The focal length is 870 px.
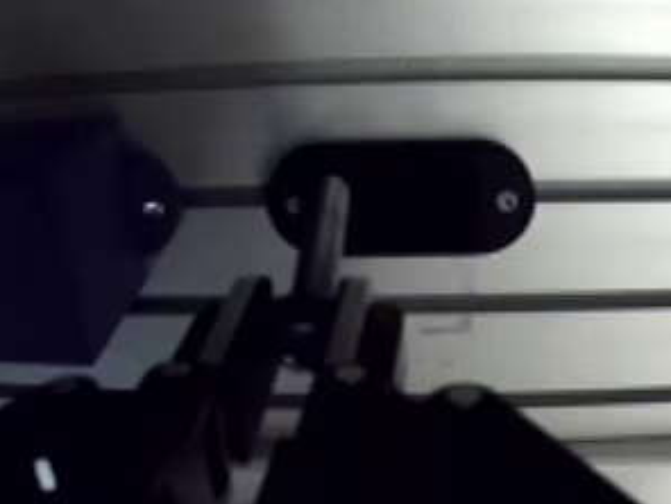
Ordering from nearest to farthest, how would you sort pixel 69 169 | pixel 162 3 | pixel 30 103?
pixel 69 169, pixel 162 3, pixel 30 103

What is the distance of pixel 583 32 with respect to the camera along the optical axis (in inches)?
12.03

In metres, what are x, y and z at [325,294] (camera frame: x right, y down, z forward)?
(-0.002, 0.009, 0.182)

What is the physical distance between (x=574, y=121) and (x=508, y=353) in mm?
106

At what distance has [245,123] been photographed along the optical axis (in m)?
0.339

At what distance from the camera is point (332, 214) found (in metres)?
0.198

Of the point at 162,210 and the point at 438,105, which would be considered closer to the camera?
the point at 438,105

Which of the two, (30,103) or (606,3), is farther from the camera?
(30,103)

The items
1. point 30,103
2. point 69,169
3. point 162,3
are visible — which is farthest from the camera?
point 30,103

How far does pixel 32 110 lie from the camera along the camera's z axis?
348 mm

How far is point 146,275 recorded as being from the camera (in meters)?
0.371

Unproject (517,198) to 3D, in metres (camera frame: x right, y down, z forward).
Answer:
(0.069, -0.020, 0.325)

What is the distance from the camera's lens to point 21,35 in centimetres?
33.4

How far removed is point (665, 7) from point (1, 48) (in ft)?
0.872

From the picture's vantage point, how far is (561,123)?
323mm

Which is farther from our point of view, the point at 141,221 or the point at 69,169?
the point at 141,221

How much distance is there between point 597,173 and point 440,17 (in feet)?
0.285

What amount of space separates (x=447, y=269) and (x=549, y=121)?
0.074 metres

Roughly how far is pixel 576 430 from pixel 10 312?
0.823 ft

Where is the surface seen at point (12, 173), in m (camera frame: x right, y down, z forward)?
(-0.115, -0.027, 0.293)

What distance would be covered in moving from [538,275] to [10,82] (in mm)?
238

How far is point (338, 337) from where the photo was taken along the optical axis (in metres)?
0.154

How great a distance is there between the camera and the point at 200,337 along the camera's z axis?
163mm
